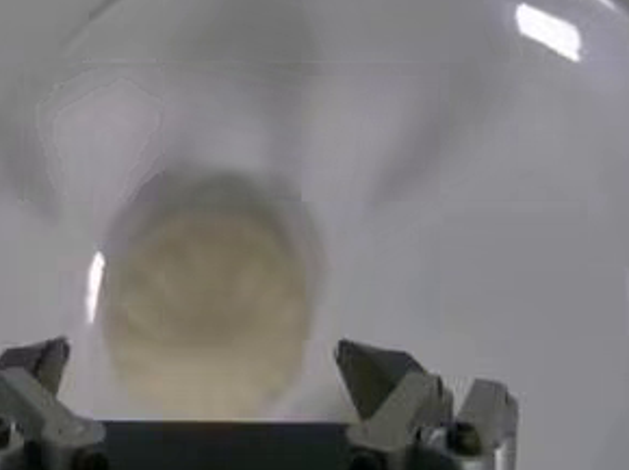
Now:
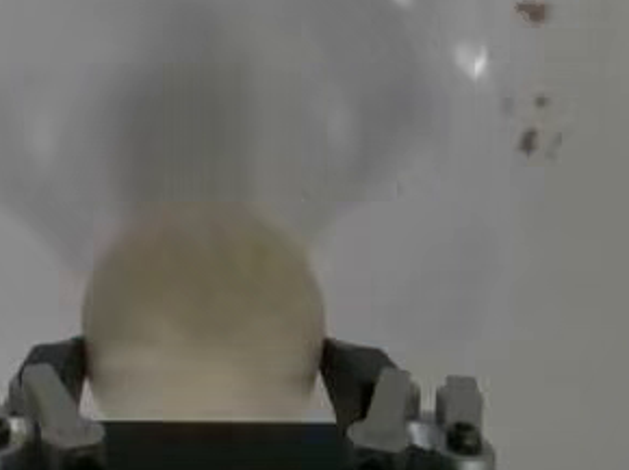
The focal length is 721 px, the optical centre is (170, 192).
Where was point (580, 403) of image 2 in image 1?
out of view
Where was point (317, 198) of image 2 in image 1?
[558, 383]
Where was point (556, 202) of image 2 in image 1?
out of view
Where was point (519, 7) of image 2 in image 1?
out of view
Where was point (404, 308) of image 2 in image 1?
out of view
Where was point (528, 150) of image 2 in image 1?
out of view
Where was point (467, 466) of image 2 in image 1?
on the gripper
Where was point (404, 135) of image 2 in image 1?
out of view
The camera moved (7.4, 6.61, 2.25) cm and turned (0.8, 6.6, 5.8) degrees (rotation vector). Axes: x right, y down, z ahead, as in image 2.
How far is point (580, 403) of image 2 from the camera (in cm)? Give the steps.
Match in image 1: out of view, so can't triangulate
Depth ~ 32.4 cm
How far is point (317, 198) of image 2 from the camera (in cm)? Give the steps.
Match in image 1: (558, 383)
Lens distortion: small
With the camera's turn undone = (558, 383) rotated by (-0.8, -6.6, -5.8) degrees = (474, 349)
Disparity in x = 474 - 317 = 157 px
Pixels from centre = 474 - 170 = 304 px
Depth = (focal length * move right - pixels from centre * move ahead) / disparity = (721 * 7.4 - 304 * 2.25) / 157 = (5335.4 - 684) / 157 = 4651.4 / 157 = 29.6 cm
